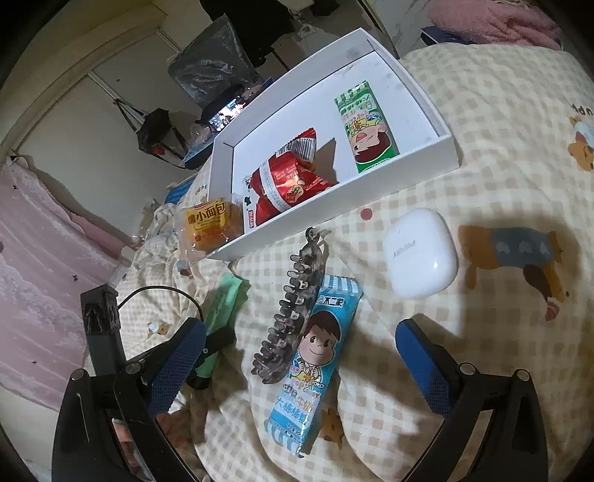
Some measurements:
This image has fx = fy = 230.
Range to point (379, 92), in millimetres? 166
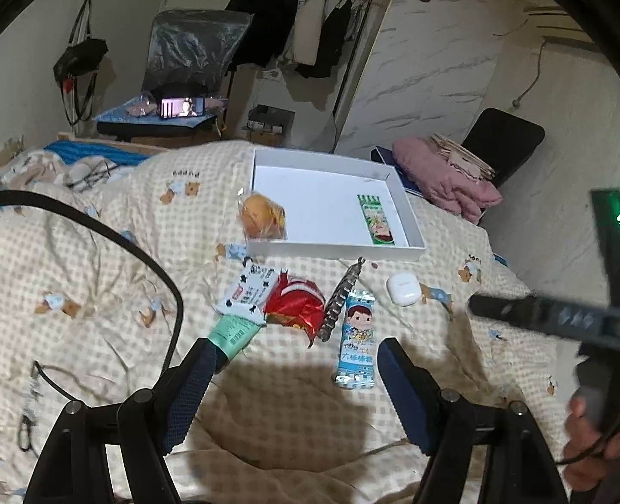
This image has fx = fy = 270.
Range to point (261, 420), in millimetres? 209
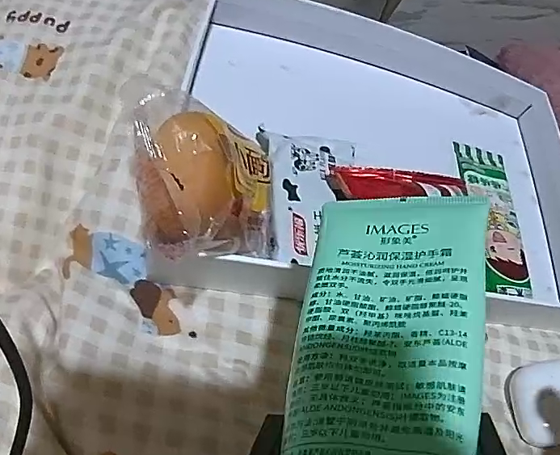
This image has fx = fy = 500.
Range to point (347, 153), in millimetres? 294
